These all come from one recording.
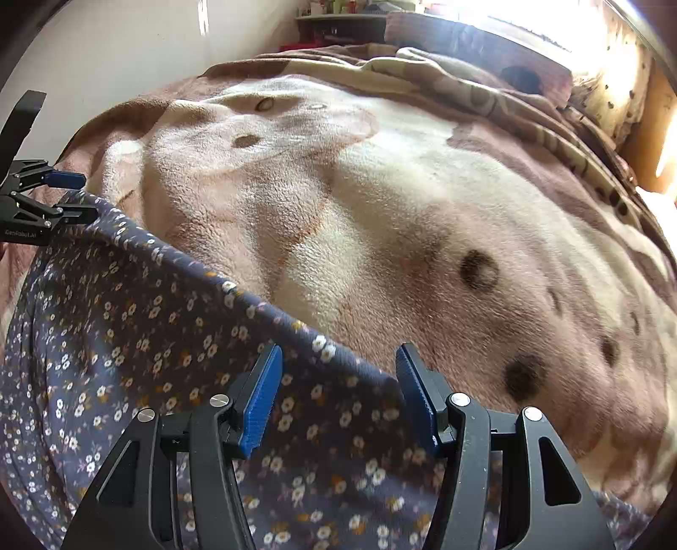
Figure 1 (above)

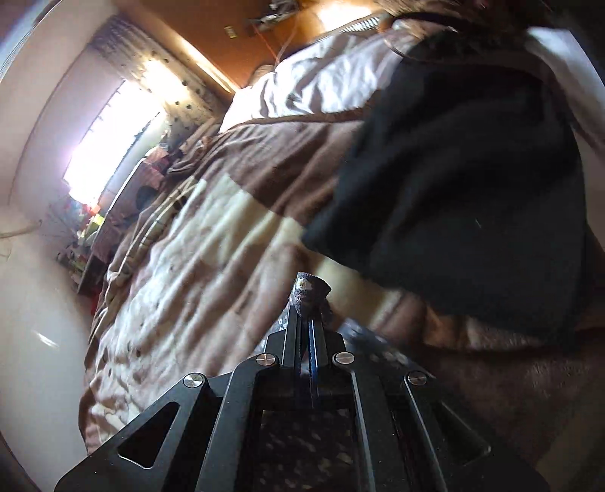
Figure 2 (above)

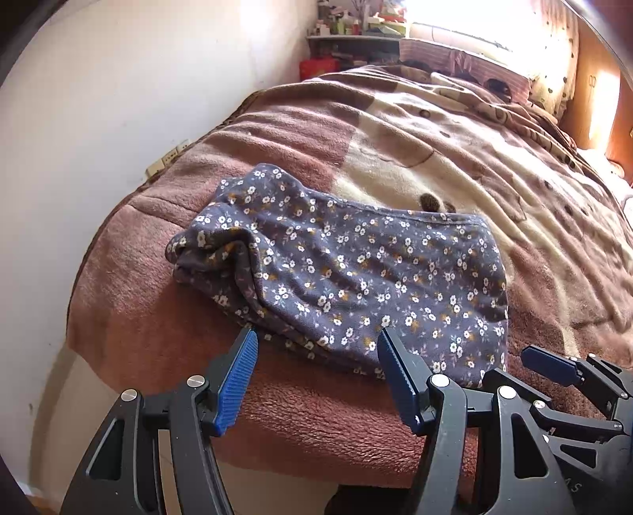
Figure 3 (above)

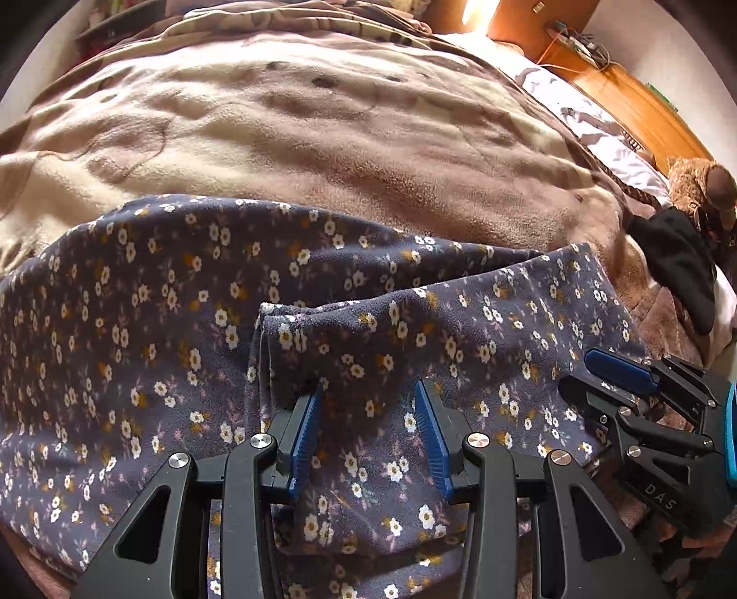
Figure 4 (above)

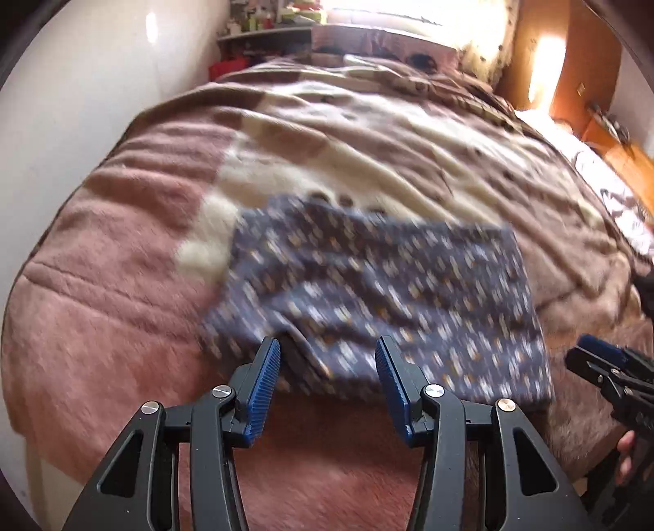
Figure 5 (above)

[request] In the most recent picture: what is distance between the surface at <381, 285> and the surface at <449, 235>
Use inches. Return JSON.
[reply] {"value_in": 4.2}
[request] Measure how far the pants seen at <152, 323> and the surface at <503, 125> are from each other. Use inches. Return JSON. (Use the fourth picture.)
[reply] {"value_in": 19.9}
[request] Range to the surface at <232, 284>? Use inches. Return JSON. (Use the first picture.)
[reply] {"value_in": 5.5}
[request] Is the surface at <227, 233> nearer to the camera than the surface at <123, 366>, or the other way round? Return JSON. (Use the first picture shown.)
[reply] {"value": "surface at <123, 366>"}
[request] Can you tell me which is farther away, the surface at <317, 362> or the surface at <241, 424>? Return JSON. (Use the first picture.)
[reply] {"value": "surface at <317, 362>"}
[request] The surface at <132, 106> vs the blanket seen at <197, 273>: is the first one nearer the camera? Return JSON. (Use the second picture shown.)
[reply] {"value": false}
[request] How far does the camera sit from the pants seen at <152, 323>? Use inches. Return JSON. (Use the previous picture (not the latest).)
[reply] {"value_in": 4.4}
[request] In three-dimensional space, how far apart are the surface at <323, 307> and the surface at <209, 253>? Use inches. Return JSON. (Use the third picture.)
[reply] {"value_in": 3.7}
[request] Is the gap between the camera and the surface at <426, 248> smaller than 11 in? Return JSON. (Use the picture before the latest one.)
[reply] {"value": true}
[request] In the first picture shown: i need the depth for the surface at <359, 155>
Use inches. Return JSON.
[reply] {"value_in": 9.4}
